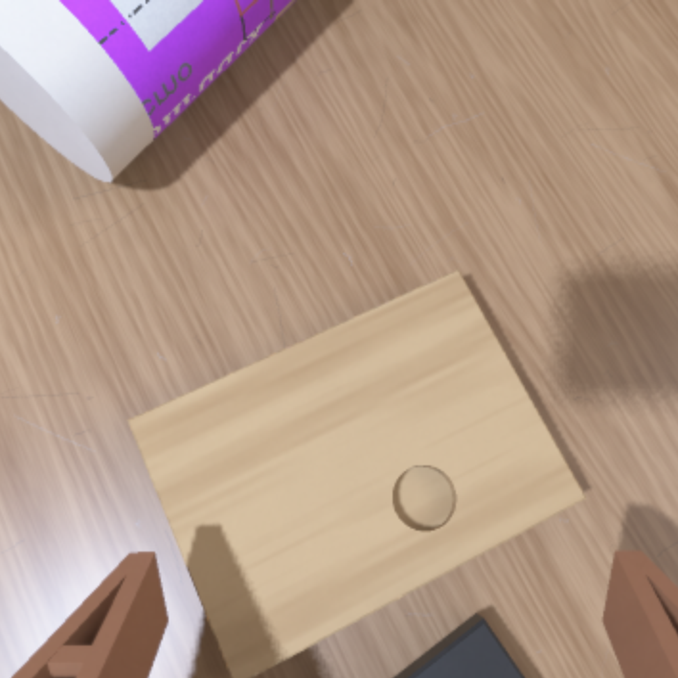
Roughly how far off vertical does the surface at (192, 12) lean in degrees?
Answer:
26°
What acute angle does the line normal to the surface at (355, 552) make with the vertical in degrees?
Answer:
0°
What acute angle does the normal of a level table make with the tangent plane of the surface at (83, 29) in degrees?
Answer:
50°
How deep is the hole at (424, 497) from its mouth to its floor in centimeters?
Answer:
0.5 centimetres
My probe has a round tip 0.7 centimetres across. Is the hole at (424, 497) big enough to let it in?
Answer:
yes
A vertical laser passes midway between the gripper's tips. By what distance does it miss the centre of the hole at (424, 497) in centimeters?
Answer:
2.0 centimetres
